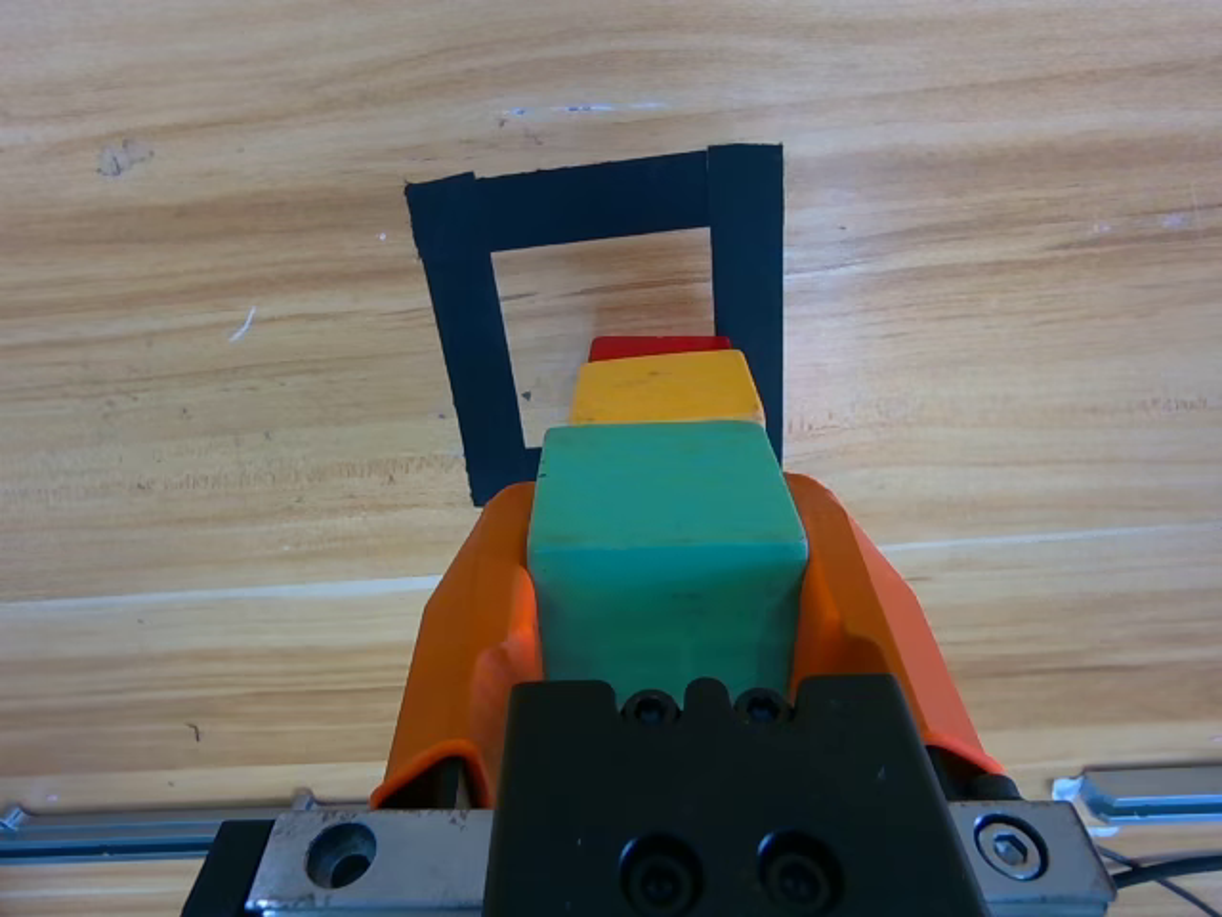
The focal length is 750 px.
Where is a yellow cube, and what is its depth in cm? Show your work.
Position in the image: (673, 386)
Edges: (577, 388), (754, 386)
Apparent size = √((754 − 577)² + (388 − 386)²) = 177 px
Actual size ≈ 4.0 cm
Depth = focal length × actual size ÷ apparent size = 750 × 4.0 ÷ 177 = 16.9 cm
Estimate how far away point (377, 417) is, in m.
0.239
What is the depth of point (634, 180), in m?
0.204
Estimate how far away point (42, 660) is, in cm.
29.4
